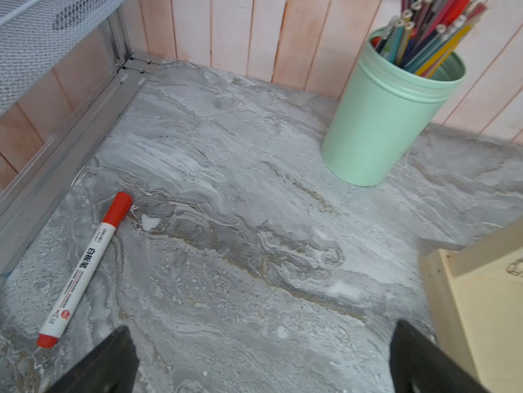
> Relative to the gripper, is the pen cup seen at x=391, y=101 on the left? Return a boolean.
false
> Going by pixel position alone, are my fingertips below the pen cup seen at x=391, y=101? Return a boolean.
true
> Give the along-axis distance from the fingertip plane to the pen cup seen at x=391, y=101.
21.3cm
